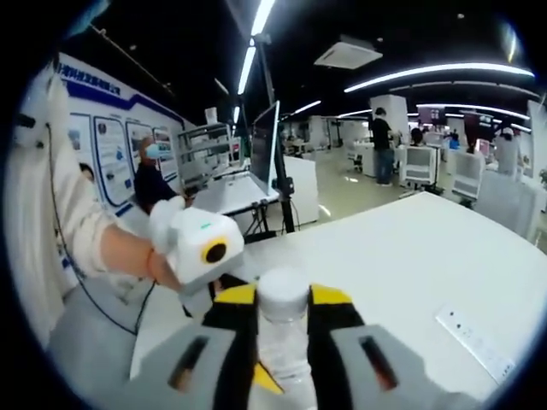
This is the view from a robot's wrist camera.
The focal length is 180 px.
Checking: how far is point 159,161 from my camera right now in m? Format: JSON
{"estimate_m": 2.78}
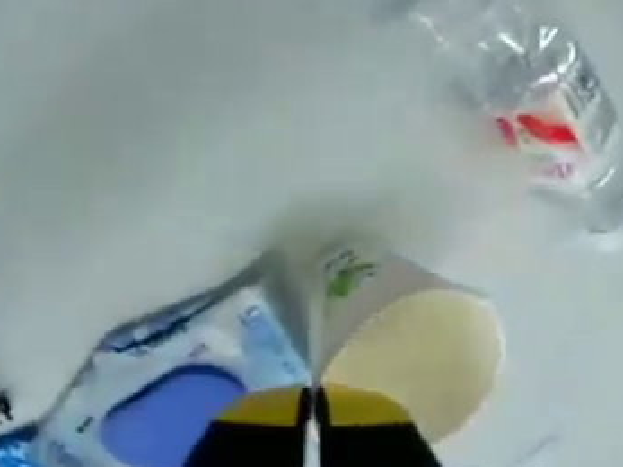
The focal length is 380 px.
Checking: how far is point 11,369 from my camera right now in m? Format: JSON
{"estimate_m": 0.18}
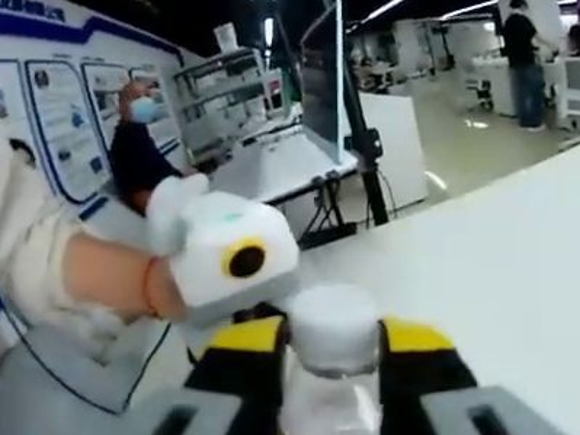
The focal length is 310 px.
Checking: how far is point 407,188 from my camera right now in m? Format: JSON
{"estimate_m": 1.95}
